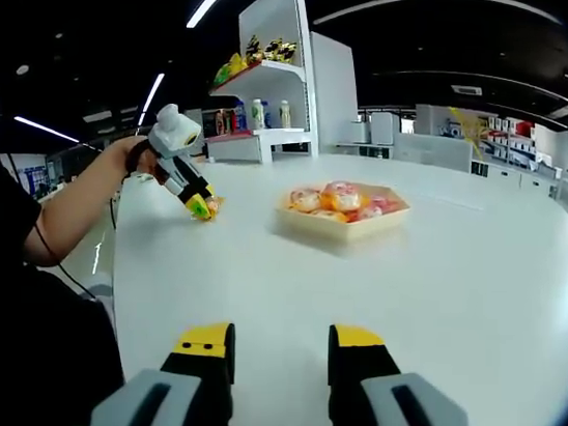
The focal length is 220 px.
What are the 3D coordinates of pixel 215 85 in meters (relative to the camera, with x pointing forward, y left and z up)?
(1.325, 0.488, 0.925)

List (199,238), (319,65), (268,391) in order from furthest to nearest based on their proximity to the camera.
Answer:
(319,65)
(199,238)
(268,391)

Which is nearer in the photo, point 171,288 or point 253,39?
point 171,288

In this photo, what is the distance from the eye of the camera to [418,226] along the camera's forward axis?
0.287 metres

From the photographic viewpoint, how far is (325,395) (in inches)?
3.55

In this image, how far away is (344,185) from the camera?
33.7cm

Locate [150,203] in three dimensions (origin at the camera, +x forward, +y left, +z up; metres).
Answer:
(0.518, 0.363, 0.028)

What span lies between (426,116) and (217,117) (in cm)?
626.2

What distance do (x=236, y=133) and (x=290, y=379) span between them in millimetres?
1125

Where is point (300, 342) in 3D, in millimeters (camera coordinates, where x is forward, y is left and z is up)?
(132, -12, -89)

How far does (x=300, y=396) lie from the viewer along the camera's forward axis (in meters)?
0.091

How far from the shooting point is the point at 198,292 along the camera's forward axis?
18.7 centimetres

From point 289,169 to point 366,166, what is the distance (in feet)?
1.014

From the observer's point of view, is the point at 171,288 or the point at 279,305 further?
the point at 171,288

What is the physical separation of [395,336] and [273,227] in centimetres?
23.0

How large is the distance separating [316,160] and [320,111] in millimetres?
1923

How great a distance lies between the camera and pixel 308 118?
1142mm

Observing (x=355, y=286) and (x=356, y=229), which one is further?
(x=356, y=229)

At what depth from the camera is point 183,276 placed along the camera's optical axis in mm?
212

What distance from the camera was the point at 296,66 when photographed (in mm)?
1052

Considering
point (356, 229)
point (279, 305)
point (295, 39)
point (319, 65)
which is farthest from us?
point (319, 65)

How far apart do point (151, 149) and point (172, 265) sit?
0.203 m

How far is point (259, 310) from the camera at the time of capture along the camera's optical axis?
165 mm
